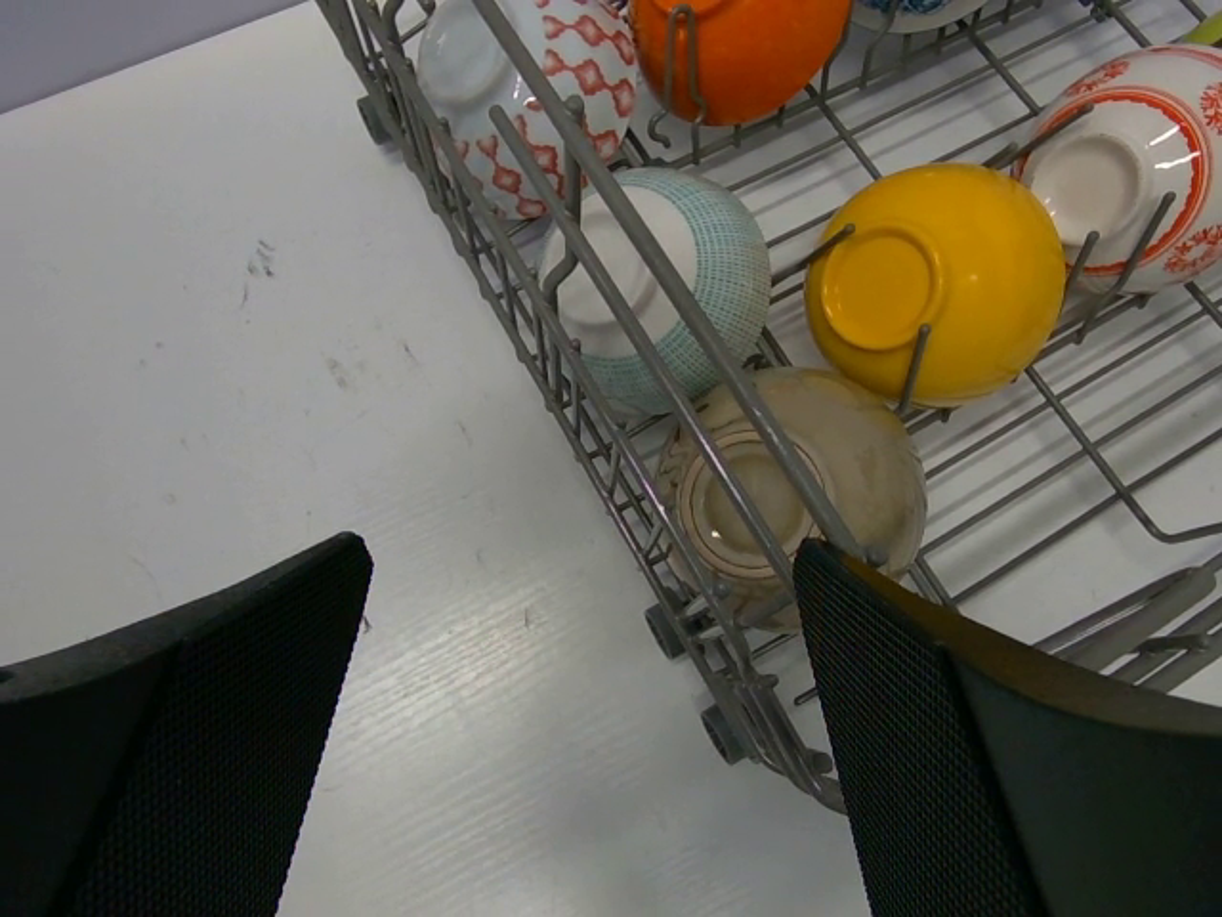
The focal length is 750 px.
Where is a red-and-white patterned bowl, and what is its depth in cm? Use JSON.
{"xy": [1148, 142], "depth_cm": 31.7}
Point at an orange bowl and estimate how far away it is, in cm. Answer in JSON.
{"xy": [760, 48], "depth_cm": 34.9}
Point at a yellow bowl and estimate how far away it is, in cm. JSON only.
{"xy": [951, 249], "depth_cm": 29.4}
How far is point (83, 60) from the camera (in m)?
0.444
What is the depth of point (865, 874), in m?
0.111
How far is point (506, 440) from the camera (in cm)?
39.3
